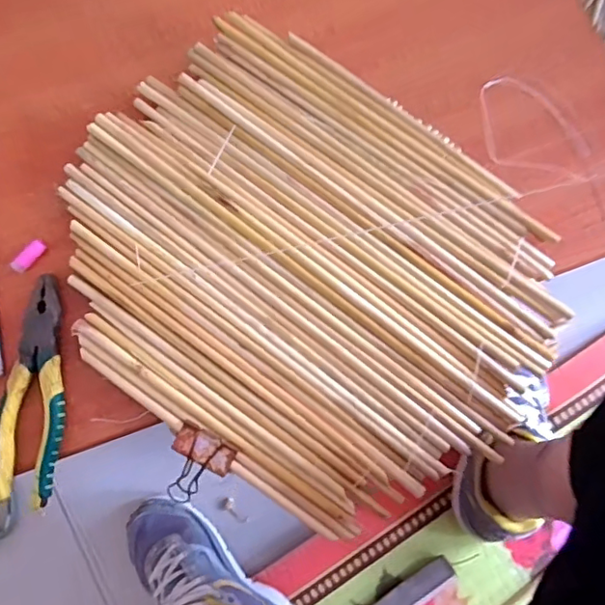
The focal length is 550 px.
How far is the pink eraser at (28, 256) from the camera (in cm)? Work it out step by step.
Endpoints: (43, 241), (13, 271)
Physical size ~ 3.7 cm
Size in pixels = sqrt((43 - 13)**2 + (271 - 241)**2) = 42 px
Distance from the camera = focal length * physical size / size in pixels = 550 * 3.7 / 42 = 48.5 cm
